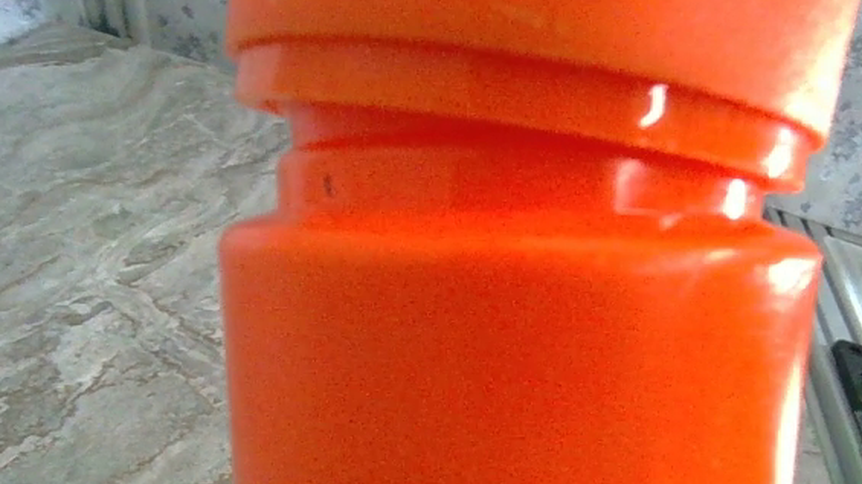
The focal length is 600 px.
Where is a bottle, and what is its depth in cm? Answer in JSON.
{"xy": [511, 417], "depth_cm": 4.6}
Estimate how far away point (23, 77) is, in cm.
48.2
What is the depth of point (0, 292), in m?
0.34
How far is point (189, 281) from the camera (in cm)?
38.0
